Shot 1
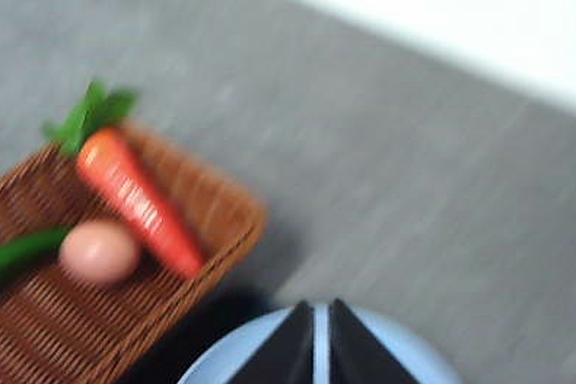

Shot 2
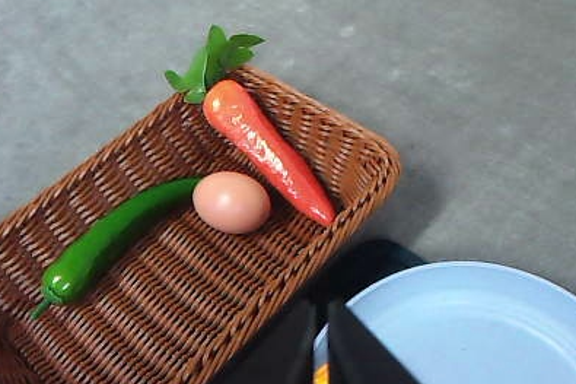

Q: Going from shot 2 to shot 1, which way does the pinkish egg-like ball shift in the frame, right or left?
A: left
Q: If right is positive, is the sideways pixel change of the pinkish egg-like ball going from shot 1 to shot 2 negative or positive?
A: positive
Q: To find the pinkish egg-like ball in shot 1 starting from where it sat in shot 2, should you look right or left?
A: left
